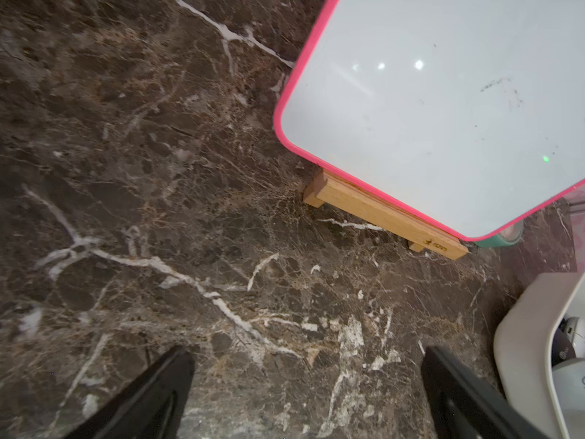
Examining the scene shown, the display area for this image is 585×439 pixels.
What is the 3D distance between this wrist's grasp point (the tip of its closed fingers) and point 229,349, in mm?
125

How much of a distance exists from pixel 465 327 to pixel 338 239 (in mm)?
228

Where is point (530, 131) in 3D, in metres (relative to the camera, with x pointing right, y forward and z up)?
(0.182, 0.176, 0.063)

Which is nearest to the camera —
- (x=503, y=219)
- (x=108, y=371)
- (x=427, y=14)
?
(x=427, y=14)

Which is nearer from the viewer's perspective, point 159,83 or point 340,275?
point 159,83

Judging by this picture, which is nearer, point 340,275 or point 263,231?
point 263,231

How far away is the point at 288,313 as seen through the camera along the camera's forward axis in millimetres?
223

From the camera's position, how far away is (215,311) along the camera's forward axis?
199 millimetres

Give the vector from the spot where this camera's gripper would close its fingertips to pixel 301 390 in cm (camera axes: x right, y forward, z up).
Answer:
(0.2, 11.9, -8.9)

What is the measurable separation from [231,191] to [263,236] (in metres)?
0.047

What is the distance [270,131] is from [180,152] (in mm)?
87

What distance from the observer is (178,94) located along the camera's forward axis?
0.719 ft

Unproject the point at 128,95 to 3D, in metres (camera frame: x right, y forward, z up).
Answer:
(-0.129, 0.202, 0.092)

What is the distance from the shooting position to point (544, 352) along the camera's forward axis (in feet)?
0.870

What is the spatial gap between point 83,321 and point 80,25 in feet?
0.676

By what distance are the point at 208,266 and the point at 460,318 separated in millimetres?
332

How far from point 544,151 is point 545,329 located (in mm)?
223

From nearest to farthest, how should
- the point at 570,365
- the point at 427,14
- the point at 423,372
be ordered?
the point at 423,372, the point at 427,14, the point at 570,365

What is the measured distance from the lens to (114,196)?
0.186 metres

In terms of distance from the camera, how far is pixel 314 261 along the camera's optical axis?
0.244 metres

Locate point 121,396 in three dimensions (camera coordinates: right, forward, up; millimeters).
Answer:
(-45, 68, -44)

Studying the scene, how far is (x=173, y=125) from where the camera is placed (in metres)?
0.213

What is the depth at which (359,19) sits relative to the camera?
0.442ft

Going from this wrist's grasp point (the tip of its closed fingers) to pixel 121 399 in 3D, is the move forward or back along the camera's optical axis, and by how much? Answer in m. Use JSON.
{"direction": "back", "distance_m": 0.028}

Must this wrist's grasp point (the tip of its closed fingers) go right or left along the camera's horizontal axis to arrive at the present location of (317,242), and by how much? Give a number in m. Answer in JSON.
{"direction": "right", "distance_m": 0.020}

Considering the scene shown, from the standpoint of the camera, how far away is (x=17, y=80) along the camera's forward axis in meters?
0.176

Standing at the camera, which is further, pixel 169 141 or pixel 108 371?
pixel 169 141
